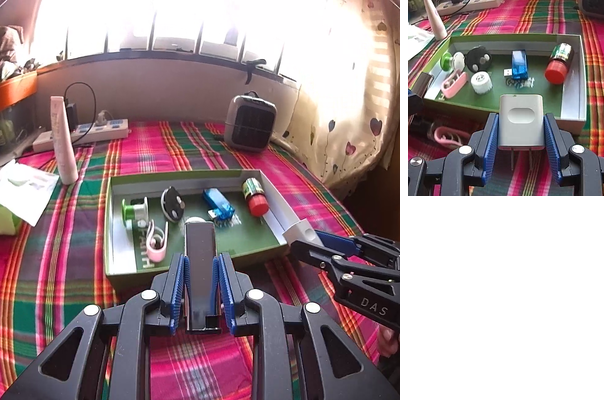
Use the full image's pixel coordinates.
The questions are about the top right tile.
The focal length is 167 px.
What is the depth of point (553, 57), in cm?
22.1
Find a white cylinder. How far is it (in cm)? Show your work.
Pixel: (481, 83)
Edges: (476, 72), (486, 93)
Size in the image = sqrt((486 - 476)^2 + (93 - 72)^2) = 23 px
Actual size: about 3.3 cm
Depth = focal length * actual size / size in the image = 167 * 3.3 / 23 = 24.0 cm
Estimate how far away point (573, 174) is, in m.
0.065
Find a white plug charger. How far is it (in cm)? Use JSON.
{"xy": [521, 118], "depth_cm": 11.3}
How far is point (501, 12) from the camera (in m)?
0.431
